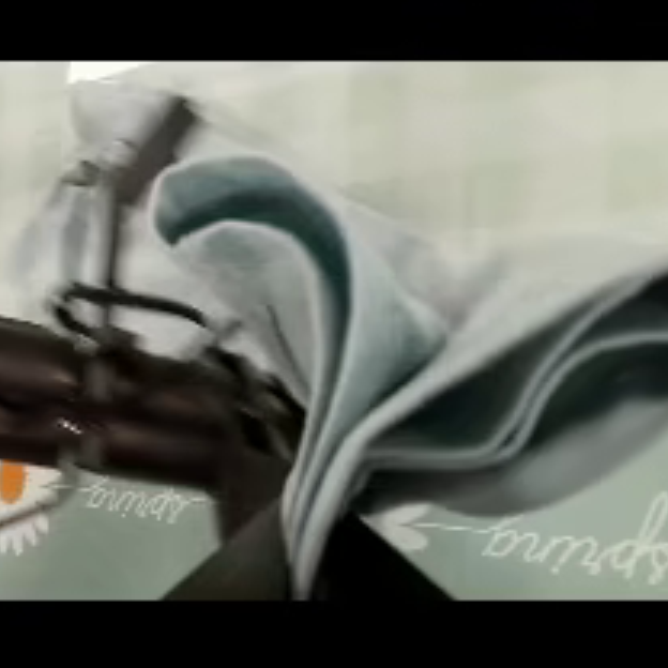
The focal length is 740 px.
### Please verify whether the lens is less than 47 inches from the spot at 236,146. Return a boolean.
true

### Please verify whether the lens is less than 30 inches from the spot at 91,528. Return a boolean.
true

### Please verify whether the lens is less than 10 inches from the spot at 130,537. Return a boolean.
false

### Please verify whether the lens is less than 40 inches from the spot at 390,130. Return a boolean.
true

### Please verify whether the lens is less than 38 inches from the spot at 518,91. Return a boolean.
true

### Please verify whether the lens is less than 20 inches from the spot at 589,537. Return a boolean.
true

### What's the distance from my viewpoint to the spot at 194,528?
approx. 19.9 inches

